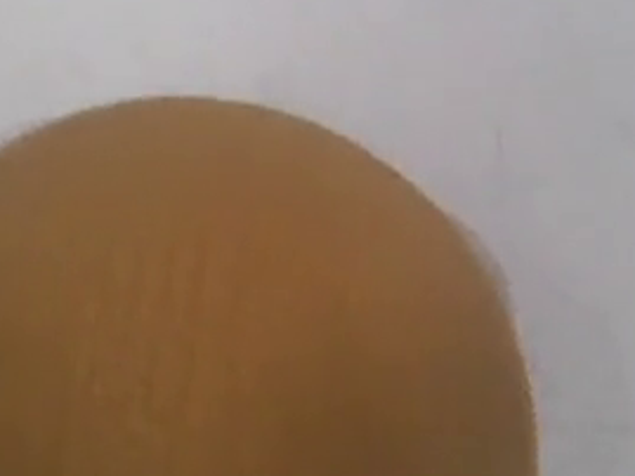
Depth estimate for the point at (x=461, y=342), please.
6.0 inches.
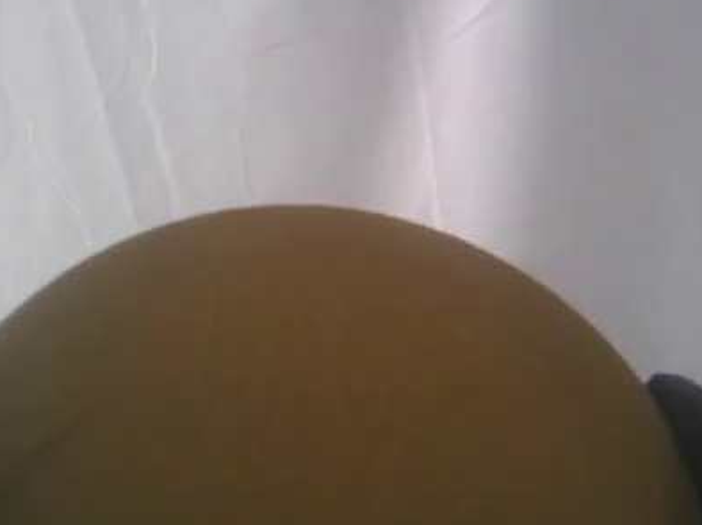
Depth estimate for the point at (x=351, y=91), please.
22.5 inches.
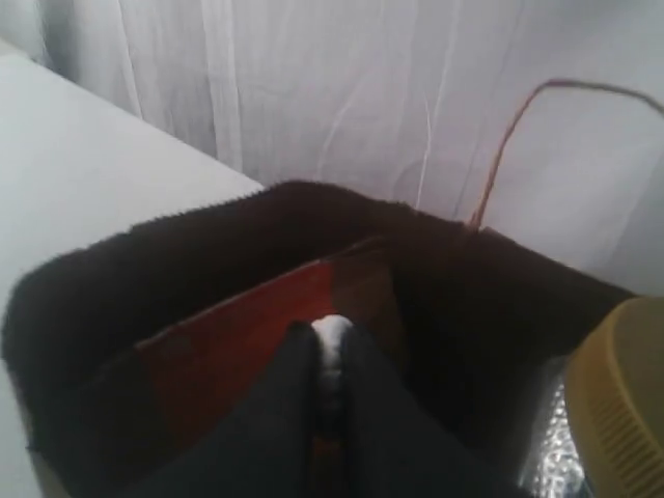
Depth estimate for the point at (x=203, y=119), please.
29.9 inches.
